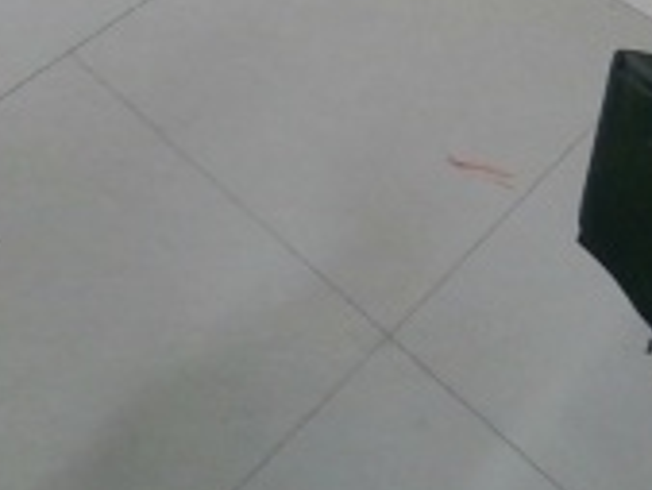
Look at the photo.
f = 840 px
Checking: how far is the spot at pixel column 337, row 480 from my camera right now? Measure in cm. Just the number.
14.0

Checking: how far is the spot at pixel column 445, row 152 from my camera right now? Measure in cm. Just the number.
17.3

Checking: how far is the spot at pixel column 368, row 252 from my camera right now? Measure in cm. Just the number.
16.0

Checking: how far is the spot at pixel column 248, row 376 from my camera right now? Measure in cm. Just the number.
14.6

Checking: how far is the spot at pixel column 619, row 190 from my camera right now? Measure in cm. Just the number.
9.6

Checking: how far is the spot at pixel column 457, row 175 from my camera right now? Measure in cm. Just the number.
17.0

